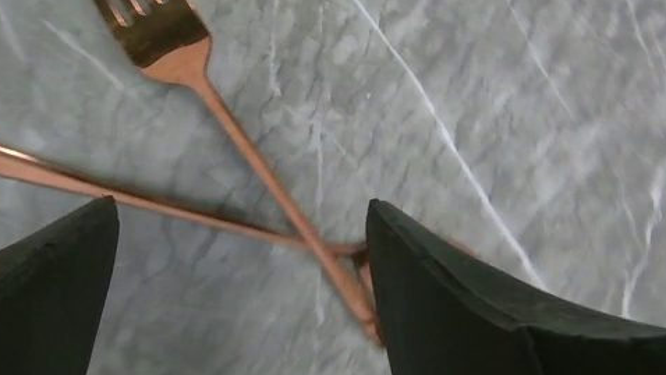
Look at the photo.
The gripper tips — how far from the fork at (158, 28)? Report lengths in inches.
2.2 inches
The gripper tips — how far from the thin handle at (347, 283)? Report lengths in inches.
3.4 inches
